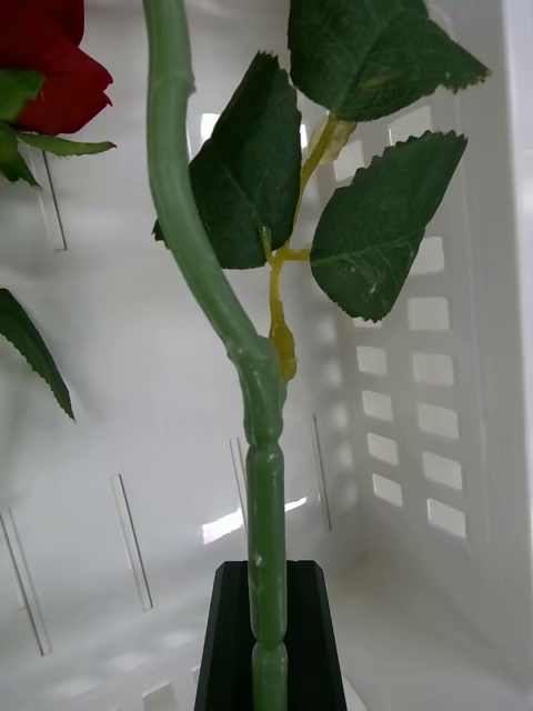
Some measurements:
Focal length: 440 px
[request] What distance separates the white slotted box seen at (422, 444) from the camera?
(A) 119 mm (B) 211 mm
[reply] B
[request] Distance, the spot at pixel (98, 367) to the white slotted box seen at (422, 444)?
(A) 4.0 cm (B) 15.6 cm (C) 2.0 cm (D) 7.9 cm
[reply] B
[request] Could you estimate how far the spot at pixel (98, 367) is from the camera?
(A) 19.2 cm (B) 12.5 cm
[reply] A
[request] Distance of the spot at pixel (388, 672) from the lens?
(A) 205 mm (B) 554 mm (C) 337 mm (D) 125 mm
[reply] A
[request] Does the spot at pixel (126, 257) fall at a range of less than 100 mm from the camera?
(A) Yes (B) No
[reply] B
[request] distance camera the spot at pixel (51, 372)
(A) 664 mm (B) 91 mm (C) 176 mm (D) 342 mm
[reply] C
